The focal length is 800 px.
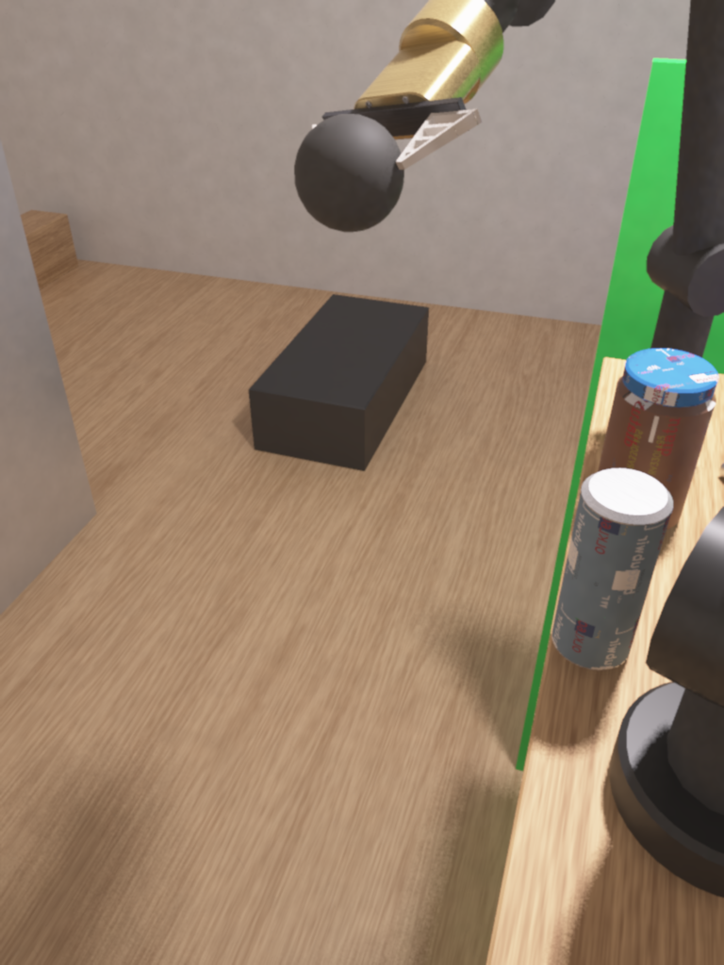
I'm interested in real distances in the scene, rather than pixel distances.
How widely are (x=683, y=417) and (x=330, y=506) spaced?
5.318 ft

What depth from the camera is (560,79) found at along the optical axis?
8.577ft

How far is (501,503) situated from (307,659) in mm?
735

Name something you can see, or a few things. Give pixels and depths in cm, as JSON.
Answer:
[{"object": "jar", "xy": [661, 419], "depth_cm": 58.0}, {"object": "ball", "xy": [348, 172], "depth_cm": 50.3}]

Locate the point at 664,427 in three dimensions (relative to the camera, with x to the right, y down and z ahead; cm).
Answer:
(22.0, -4.0, 58.3)

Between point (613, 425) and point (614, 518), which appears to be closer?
point (614, 518)

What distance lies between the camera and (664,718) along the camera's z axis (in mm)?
464

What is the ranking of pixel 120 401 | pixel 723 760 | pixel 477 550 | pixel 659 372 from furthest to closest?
pixel 120 401 → pixel 477 550 → pixel 659 372 → pixel 723 760

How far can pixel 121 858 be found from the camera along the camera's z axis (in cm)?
138.2

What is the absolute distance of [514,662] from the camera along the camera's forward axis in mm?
1729

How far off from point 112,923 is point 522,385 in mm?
1971

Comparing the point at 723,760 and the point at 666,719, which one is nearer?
the point at 723,760

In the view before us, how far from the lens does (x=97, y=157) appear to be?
10.734 ft

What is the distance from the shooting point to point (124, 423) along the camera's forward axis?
2495 mm

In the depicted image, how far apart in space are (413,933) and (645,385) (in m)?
1.067

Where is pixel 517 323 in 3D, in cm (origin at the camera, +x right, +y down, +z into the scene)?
(59.3, -60.8, 306.0)

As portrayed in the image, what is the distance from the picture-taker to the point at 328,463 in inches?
90.98

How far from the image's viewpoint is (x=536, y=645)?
1.767 metres
